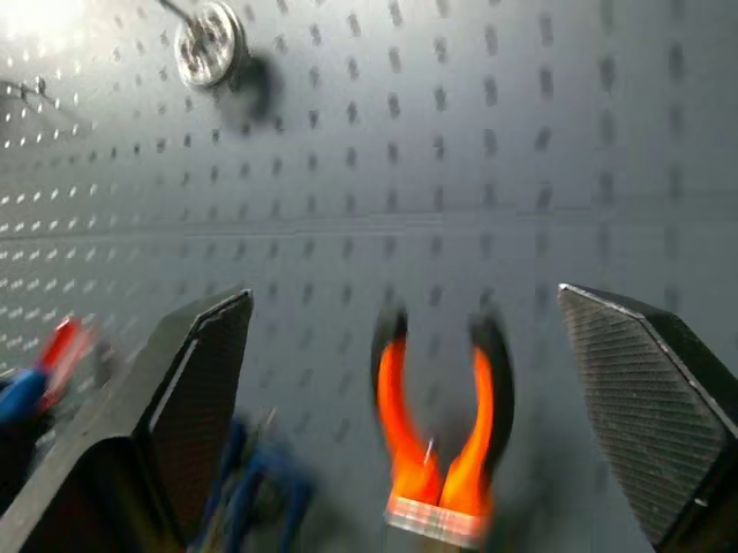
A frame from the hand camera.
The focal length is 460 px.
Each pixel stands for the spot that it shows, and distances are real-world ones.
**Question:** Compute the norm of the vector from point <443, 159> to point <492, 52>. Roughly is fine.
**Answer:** Estimated: 5 centimetres.

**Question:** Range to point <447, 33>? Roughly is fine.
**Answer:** It's roughly 22 centimetres from the lens.

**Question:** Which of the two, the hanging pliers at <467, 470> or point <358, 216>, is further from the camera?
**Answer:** Probably point <358, 216>.

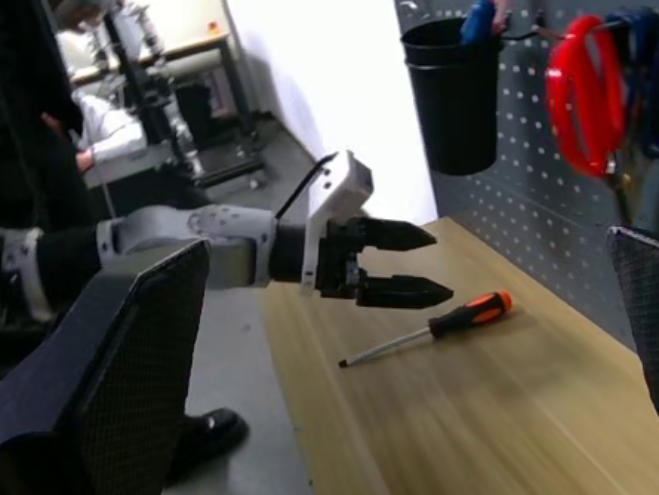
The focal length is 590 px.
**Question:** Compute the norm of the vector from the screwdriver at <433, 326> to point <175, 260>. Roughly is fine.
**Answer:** Estimated: 52 centimetres.

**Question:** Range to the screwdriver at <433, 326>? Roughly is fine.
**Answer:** It's roughly 58 centimetres from the lens.

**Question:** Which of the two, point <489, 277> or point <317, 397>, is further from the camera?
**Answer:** Probably point <489, 277>.

